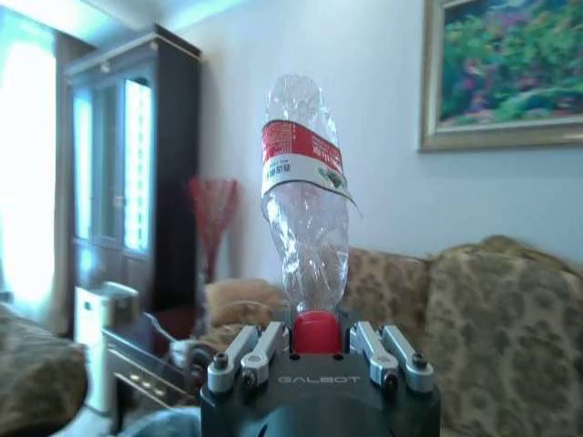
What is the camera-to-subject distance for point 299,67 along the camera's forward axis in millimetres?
2017

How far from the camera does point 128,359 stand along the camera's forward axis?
1.63 m

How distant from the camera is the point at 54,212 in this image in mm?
3030

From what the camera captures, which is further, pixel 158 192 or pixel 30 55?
pixel 30 55

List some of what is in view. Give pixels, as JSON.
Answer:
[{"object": "bottle", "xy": [305, 209]}]

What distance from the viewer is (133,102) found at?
8.001 ft

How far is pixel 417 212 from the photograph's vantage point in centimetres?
160.3

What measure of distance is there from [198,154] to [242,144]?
485 mm

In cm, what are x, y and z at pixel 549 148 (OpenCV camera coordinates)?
(114.8, -24.8, 131.9)

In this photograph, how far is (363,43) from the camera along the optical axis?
1.78 metres

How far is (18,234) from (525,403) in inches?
158.40

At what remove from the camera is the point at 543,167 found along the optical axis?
4.350ft

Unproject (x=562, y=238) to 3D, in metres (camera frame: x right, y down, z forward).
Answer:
(1.170, 0.054, 1.279)

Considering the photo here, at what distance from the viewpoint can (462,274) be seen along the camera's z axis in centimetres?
125.1

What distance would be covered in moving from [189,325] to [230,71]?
148.4 cm

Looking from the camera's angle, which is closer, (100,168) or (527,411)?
(527,411)

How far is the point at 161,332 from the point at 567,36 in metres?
2.30

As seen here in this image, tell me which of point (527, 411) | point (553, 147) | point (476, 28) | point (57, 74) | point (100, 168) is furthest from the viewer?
point (57, 74)
